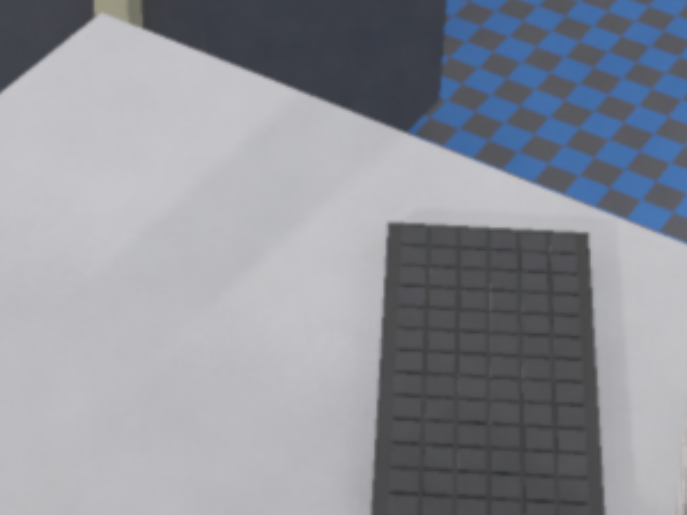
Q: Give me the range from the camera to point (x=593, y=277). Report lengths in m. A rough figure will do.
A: About 1.3 m
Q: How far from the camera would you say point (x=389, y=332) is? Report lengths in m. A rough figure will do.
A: About 1.2 m
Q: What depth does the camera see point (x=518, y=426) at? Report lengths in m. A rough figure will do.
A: About 1.2 m
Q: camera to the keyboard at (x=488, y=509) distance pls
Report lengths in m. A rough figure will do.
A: About 1.1 m
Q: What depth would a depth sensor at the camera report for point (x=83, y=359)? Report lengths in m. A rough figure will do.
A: About 1.2 m
